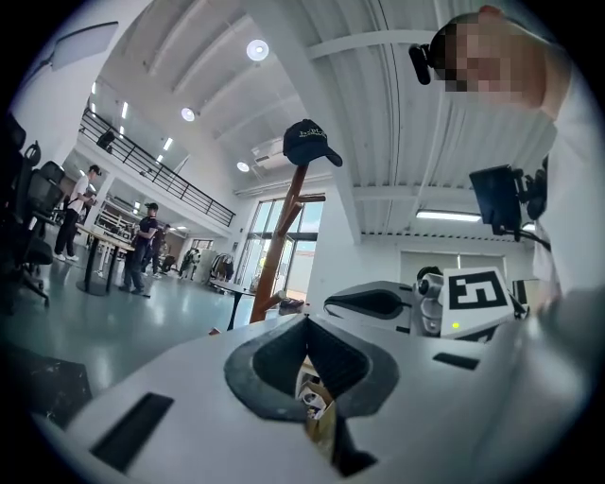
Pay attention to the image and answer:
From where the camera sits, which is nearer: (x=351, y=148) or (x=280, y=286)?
(x=351, y=148)

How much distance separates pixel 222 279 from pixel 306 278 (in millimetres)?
3397

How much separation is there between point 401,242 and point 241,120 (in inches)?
262.60

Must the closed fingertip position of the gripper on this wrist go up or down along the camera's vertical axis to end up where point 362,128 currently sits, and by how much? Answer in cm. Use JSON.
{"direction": "up", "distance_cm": 137.0}

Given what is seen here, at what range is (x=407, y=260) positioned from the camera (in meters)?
3.404

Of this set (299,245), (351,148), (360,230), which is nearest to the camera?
(351,148)

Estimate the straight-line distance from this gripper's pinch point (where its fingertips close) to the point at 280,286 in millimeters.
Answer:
4736

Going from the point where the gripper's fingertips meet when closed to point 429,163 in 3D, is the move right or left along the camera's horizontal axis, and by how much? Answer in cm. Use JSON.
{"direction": "right", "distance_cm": 141.7}

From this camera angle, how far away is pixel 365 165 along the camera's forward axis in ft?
6.039

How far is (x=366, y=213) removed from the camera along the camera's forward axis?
9.858 feet

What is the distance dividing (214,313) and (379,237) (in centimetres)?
454.1

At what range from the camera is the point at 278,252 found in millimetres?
344

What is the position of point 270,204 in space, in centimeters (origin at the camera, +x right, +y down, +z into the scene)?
(-160.4, -177.3, 648.1)

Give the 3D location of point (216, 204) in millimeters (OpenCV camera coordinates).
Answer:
(-4145, -1780, 6000)

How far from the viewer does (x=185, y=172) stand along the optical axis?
4471 mm

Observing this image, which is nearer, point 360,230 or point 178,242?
point 360,230

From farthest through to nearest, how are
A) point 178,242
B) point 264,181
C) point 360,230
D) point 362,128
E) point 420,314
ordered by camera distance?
point 178,242 → point 264,181 → point 360,230 → point 362,128 → point 420,314

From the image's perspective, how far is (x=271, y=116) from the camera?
370.0 cm

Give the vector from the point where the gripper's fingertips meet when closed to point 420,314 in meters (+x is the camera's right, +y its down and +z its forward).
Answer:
(0.113, 0.023, 0.007)

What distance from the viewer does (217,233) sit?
617.9 centimetres

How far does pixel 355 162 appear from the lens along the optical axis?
5.960 feet

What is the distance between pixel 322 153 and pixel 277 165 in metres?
5.879

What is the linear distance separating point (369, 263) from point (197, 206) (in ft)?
22.452

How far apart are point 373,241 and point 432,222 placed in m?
1.630

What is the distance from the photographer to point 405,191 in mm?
1900

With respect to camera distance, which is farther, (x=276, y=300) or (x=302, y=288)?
(x=302, y=288)

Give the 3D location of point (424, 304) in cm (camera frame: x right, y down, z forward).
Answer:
(12.9, 6.7, 12.0)
